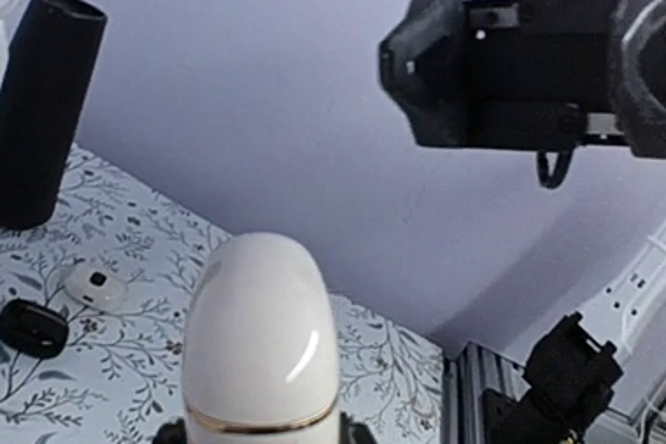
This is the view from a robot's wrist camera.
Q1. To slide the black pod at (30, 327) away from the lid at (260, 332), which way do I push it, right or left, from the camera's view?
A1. Left

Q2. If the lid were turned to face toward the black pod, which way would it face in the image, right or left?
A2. Left

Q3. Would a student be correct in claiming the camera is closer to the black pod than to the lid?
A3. No

